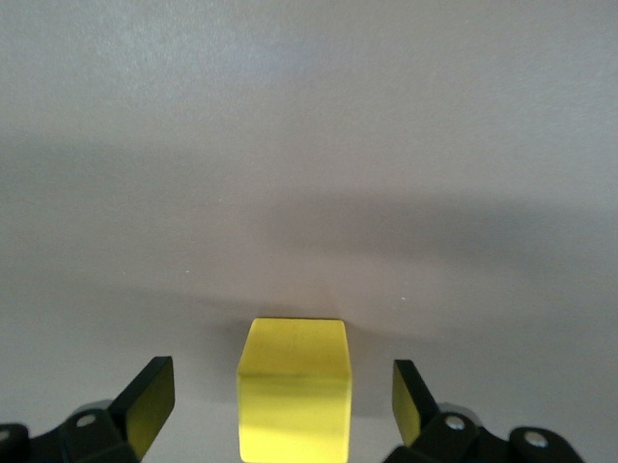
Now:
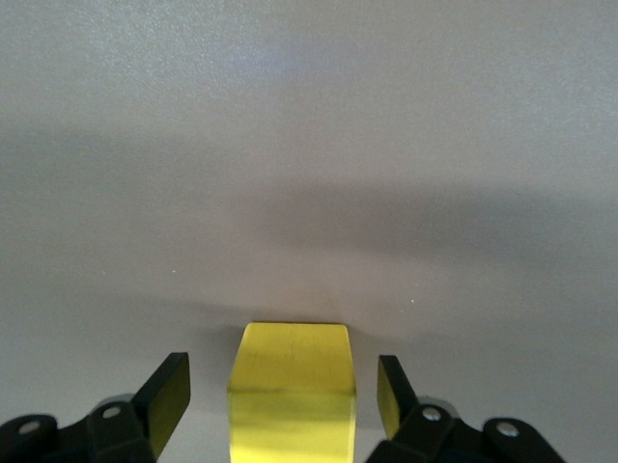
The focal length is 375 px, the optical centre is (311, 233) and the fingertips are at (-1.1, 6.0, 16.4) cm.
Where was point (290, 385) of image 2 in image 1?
[294, 371]
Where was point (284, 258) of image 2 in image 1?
[287, 259]
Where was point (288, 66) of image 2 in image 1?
[289, 74]
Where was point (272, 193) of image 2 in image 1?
[276, 200]
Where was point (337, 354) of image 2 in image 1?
[335, 345]
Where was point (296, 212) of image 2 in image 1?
[298, 218]
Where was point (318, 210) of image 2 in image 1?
[318, 216]
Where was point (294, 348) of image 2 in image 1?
[297, 340]
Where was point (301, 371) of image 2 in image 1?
[303, 360]
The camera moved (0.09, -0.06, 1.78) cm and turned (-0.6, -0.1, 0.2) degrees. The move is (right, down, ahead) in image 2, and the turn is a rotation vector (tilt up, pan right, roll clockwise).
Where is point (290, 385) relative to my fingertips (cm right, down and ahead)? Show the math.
In image 1: (294, 371)
Lens distortion: small
With the camera's turn undone = (294, 371) rotated by (0.6, 0.1, -0.2) degrees = (295, 367)
Shift in y = 367 - 385 = -18 px
Pixels from centre = 367 - 233 = 134 px
Depth = (focal length * move down - pixels from centre * move ahead) / shift = (375 * (-0.06) - 134 * 1.78) / (-18) = (-22.5 - 238.52) / (-18) = -261.02 / (-18) = 14.5 cm
Right of the camera = (x - centre x) * depth / focal length = (290 - 311) * 14.5 / 375 = -0.8 cm
Down from the camera = (y - centre y) * depth / focal length = (385 - 233) * 14.5 / 375 = 5.9 cm
Offset = (right, down, depth) - fingertips = (-0.8, 5.9, 14.5) - (-1.1, 6.0, 16.4) = (0.3, -0.1, -1.9) cm
Would closing now pinch that exact spot? yes
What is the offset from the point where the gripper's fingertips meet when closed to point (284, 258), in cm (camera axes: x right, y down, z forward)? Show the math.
In image 1: (287, 259)
Lens distortion: small
With the camera's turn undone = (287, 259) rotated by (0.6, 0.1, -0.2) degrees = (288, 255)
Shift in x = 288 - 284 = 4 px, too small to triangulate
Depth by eye ~ 17.6 cm
Right of the camera = (x - centre x) * depth / focal length = (284 - 311) * 17.6 / 375 = -1.3 cm
Down from the camera = (y - centre y) * depth / focal length = (258 - 233) * 17.6 / 375 = 1.2 cm
Offset = (right, down, depth) - fingertips = (-1.3, 1.2, 17.6) - (-1.1, 6.0, 16.4) = (-0.2, -4.8, 1.2) cm
Would closing now pinch that exact spot? no
